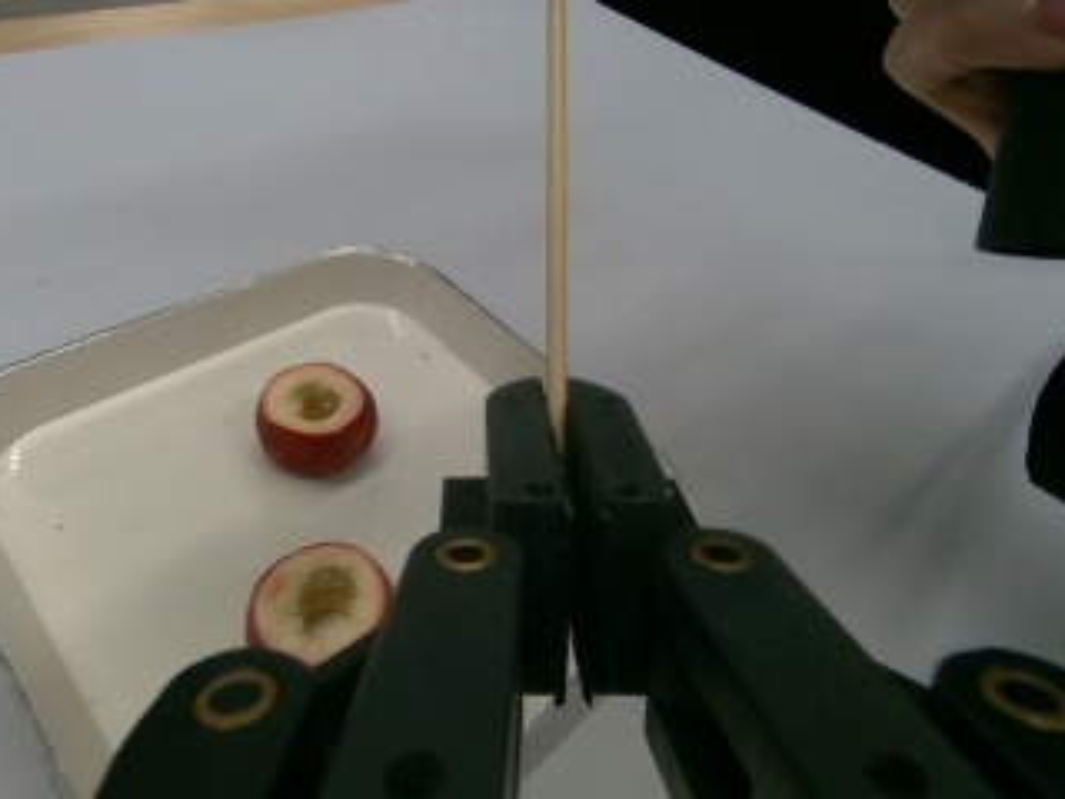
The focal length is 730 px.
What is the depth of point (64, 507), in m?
0.178
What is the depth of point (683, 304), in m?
0.279
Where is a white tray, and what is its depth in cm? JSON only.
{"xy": [114, 511], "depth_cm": 17.9}
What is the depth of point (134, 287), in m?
0.240
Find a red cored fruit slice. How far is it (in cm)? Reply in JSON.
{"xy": [317, 411], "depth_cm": 19.4}
